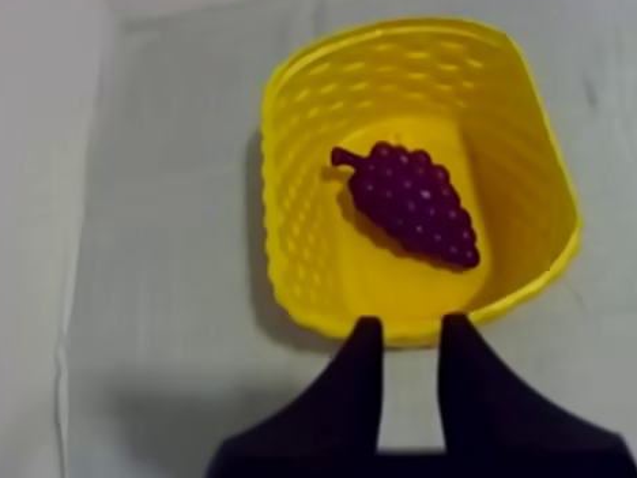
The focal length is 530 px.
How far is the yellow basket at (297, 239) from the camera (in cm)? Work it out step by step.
True size ≈ 19.4 cm
Edge pixels: (265, 222), (554, 140)
Size in the image = √((554 − 265)² + (222 − 140)²) = 300 px
Distance from the camera = focal length × true size ÷ size in the image = 530 × 19.4 ÷ 300 = 34.3 cm
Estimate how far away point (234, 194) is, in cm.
46.6
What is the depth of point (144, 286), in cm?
43.9
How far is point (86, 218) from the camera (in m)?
0.475
